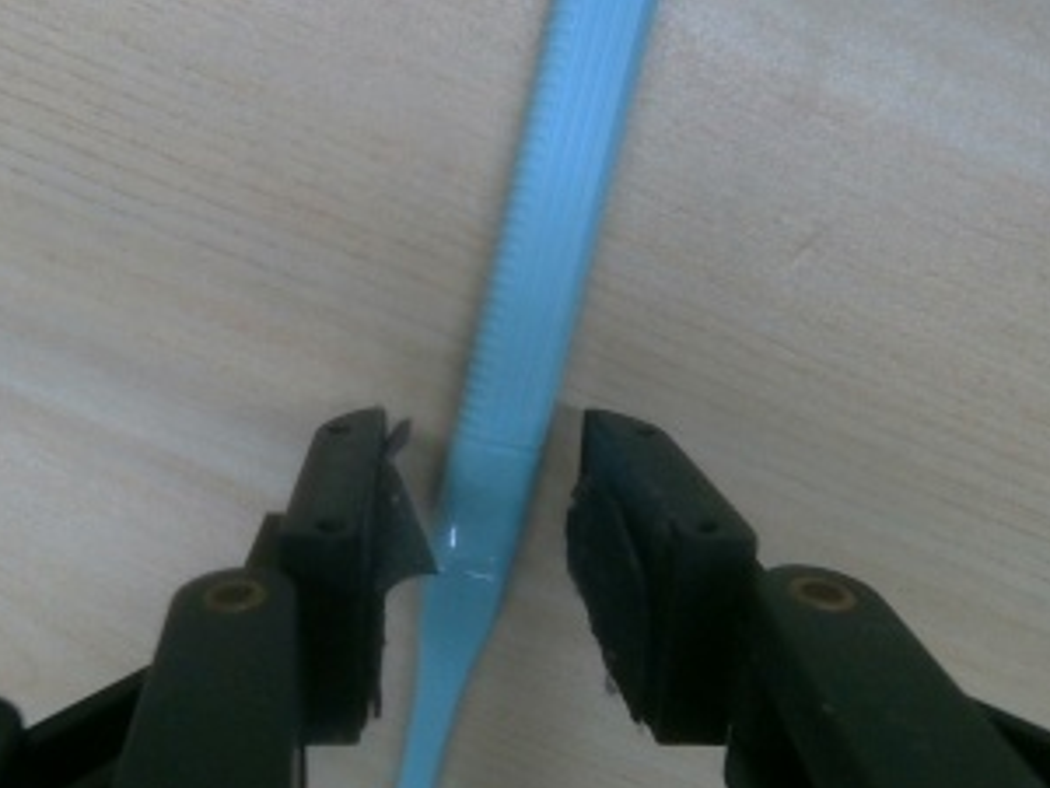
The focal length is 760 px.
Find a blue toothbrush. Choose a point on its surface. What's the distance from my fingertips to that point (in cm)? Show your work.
Where the fingertips would meet: pixel (475, 460), depth ≈ 11.2 cm
Blue toothbrush: pixel (512, 383), depth ≈ 11.0 cm
Forward = object depth − fingertip depth = 11.0 − 11.2 = -0.2 cm
Right of the fingertips ≈ 0.5 cm
Down from the fingertips ≈ -1.1 cm
Total distance = √(forward² + right² + down²) = √((-0.2)² + 0.5² + (-1.1)²) = 1.2 cm
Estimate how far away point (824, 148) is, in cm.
10.0
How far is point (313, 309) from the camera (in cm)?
11.1
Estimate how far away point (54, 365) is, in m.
0.115
